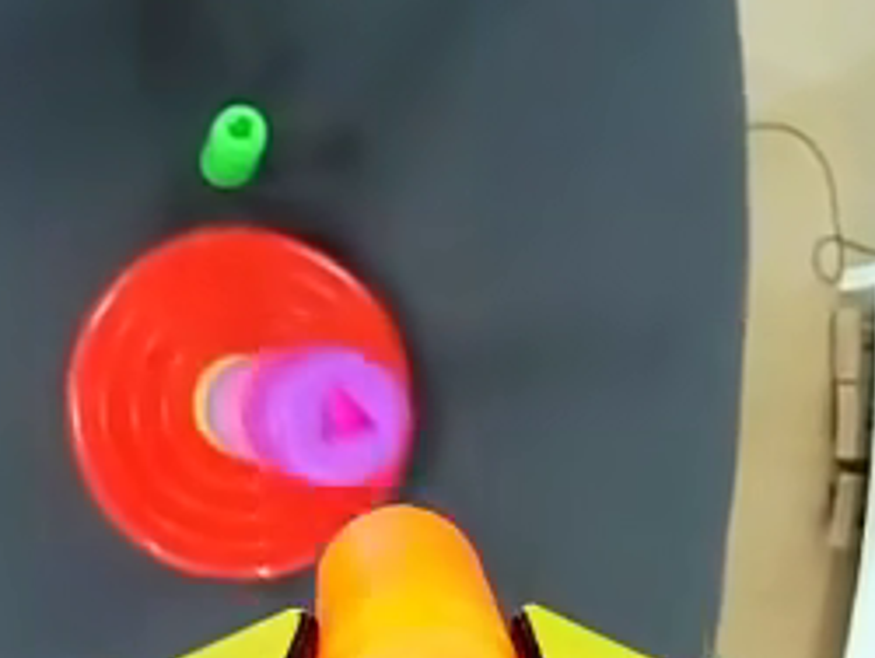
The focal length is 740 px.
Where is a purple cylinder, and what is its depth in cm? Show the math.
Location: (323, 418)
Edge pixels: (308, 348), (308, 481)
Span in the image = 481 - 348 = 133 px
Real span ~ 3.2 cm
Distance = focal length * real span / span in the image = 740 * 3.2 / 133 = 17.8 cm
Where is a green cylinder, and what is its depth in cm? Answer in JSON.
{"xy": [239, 138], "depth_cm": 32.8}
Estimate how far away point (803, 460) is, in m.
1.43
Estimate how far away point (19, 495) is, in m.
0.32
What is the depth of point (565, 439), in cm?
42.7
